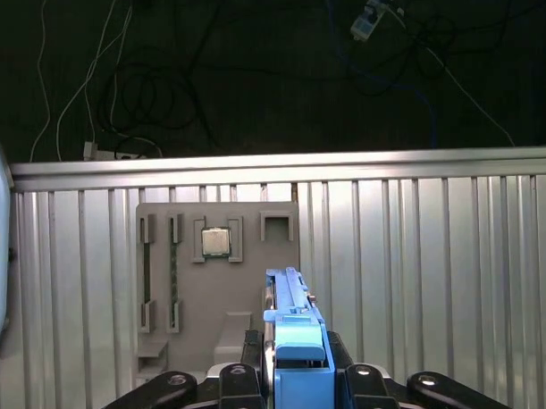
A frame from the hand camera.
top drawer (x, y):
no top drawer in view
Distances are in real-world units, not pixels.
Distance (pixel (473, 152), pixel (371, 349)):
294 mm
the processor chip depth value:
441 mm
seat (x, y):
no seat in view
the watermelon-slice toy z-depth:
not in view
